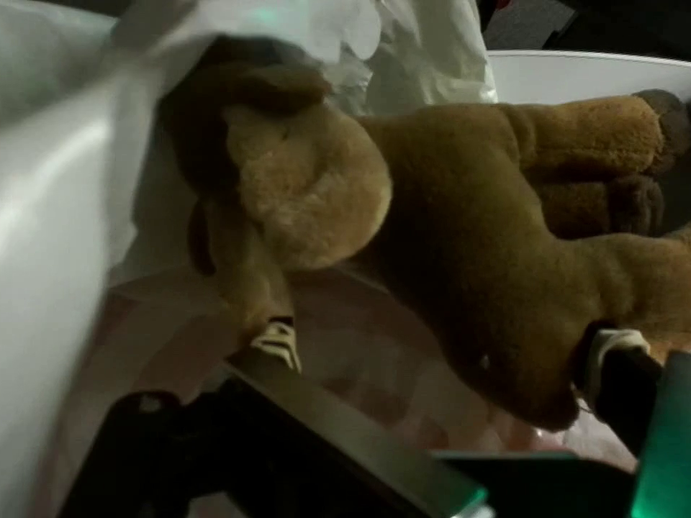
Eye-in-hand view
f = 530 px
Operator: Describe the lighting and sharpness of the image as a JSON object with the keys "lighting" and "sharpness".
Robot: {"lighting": "dim", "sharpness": "somewhat soft"}
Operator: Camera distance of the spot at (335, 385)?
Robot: 21.7 cm.
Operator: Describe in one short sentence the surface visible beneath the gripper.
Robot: It is a pale surface with a blurry pinkish pattern.
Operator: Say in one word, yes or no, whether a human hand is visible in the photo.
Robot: No
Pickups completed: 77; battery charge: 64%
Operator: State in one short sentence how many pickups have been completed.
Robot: 77 pickups have been completed.
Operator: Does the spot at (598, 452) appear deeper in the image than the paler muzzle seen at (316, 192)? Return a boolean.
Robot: True
